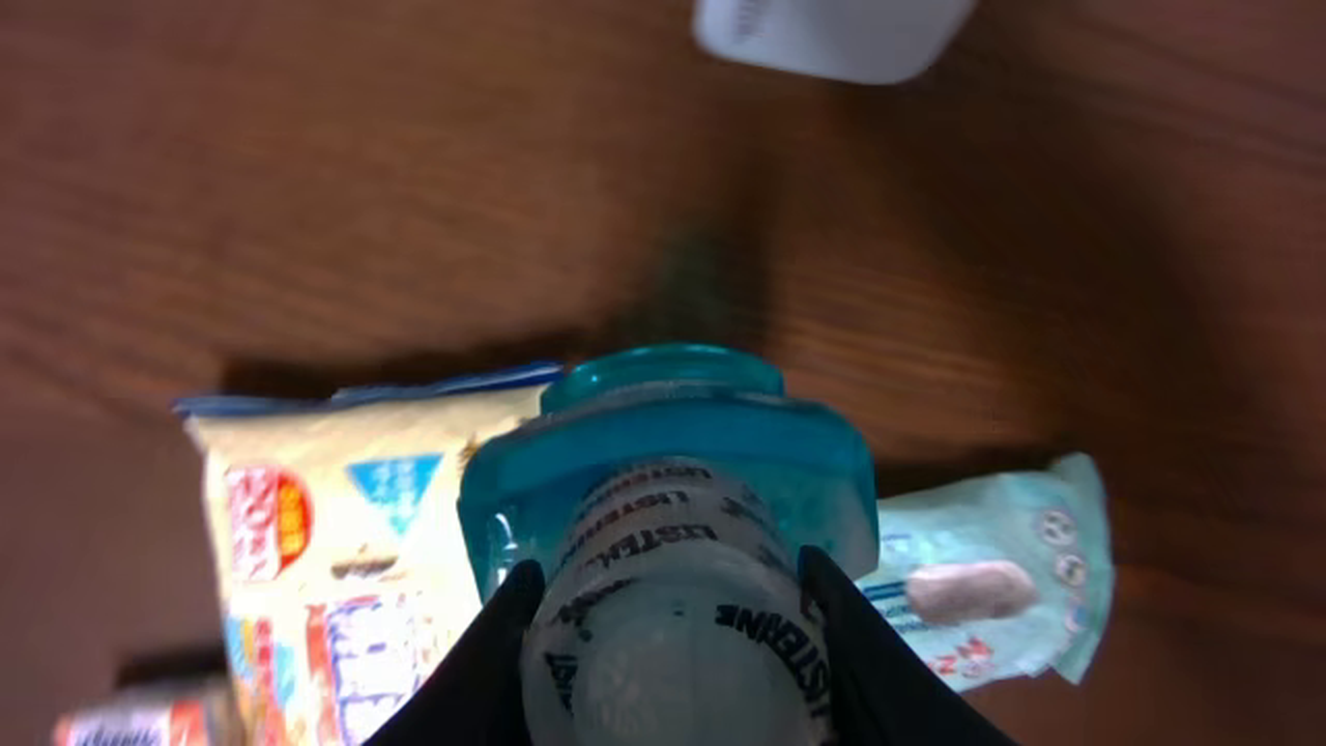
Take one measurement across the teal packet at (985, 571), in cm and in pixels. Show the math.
Real span ≈ 7.0 cm
Opposite edges: (974, 479), (998, 678)
Span in the image = √((998 − 974)² + (678 − 479)²) = 200 px
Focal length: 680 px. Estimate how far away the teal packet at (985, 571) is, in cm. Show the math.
Distance = focal length × real span ÷ span in the image = 680 × 7.0 ÷ 200 = 23.8 cm
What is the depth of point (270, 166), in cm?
25.8
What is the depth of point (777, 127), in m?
0.268
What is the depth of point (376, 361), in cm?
25.7
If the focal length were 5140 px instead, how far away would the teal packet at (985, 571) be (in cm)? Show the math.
Distance = focal length × real span ÷ span in the image = 5140 × 7.0 ÷ 200 = 179.9 cm
